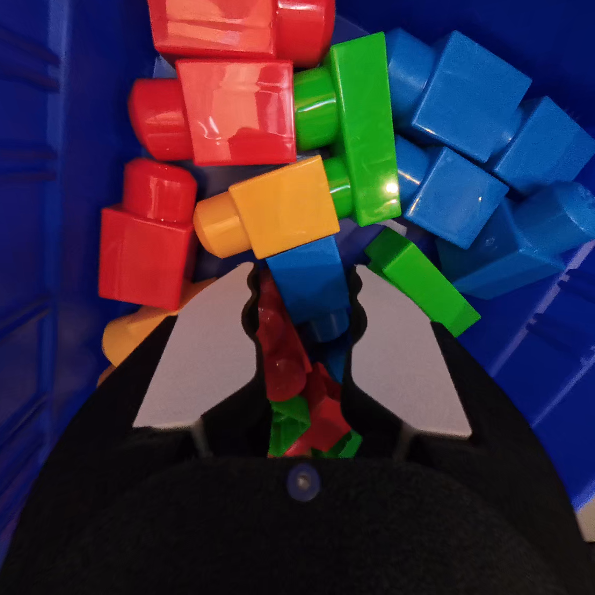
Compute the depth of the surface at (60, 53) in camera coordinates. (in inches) Around 2.8in.
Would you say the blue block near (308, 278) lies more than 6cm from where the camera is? yes
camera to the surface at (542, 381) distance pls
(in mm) I'd estimate 122mm.
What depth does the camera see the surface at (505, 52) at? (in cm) 9.6cm.
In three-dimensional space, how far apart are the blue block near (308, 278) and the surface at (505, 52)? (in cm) Close to 11.1cm.
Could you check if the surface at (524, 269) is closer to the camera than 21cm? yes
